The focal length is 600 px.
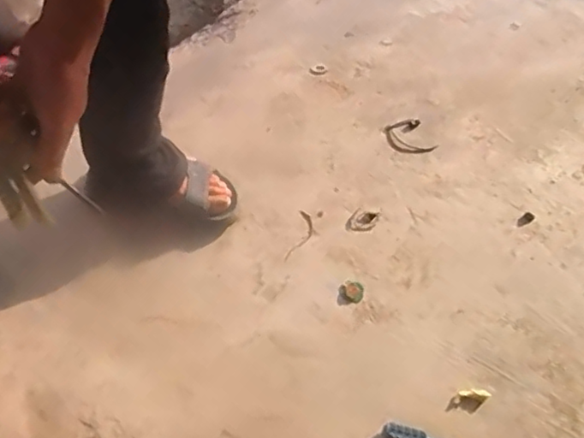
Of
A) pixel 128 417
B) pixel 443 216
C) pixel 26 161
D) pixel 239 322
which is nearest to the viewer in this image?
pixel 26 161

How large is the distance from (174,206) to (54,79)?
56.0 cm

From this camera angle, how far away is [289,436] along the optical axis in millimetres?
932

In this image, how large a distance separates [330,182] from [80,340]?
0.526m

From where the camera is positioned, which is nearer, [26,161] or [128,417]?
[26,161]

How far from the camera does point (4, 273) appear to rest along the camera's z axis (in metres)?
0.980

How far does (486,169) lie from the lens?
1.167 meters

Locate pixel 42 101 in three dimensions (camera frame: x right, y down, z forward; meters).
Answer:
(-0.227, -0.107, 0.515)

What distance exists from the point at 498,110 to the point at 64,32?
37.38 inches

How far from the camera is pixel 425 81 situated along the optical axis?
124.1cm

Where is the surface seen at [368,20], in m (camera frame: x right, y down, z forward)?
(0.161, -0.430, 1.325)

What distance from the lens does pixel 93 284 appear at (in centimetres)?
100.4

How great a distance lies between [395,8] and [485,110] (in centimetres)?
31.2

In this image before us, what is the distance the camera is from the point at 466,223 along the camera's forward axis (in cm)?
111.7

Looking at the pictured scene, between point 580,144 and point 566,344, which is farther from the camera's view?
point 580,144

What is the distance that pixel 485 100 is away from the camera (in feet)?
4.035

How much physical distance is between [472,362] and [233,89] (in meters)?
0.683

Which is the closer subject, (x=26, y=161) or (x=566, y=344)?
(x=26, y=161)

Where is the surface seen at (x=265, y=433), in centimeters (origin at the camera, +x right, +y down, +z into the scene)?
(-4.3, 32.6, 92.7)

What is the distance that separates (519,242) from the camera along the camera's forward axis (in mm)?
1107

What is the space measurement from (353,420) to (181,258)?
0.381m

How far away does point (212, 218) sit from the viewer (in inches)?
41.39

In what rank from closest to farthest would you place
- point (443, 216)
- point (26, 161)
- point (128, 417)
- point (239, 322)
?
point (26, 161), point (128, 417), point (239, 322), point (443, 216)
